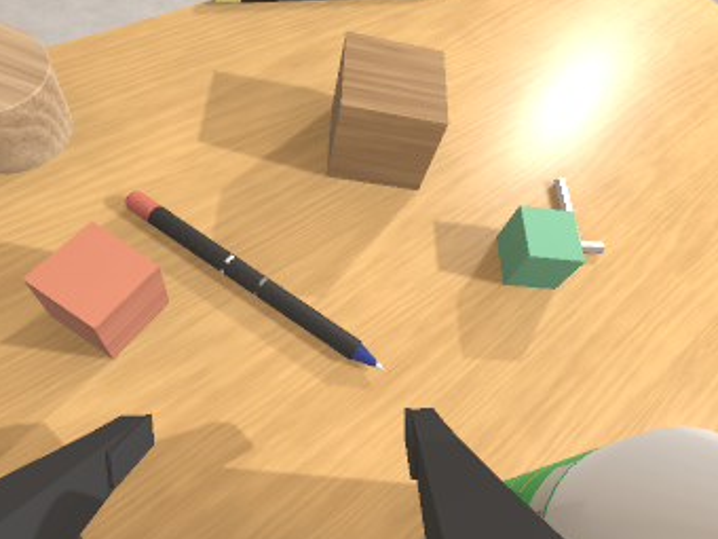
Q: For this image, determine the depth of the block at pixel (x=100, y=288).
A: It's 17.7 cm away.
Q: depth of the cube at pixel (x=539, y=248)
A: Approximately 22.2 cm.
Q: Looking at this photo, is the pen at pixel (x=250, y=280) farther from the camera than the hex key at pixel (x=567, y=206)?
A: No
Q: I want the one farther from the camera, the spot at (x=662, y=155) or the spot at (x=119, y=104).
A: The spot at (x=662, y=155) is the more distant one.
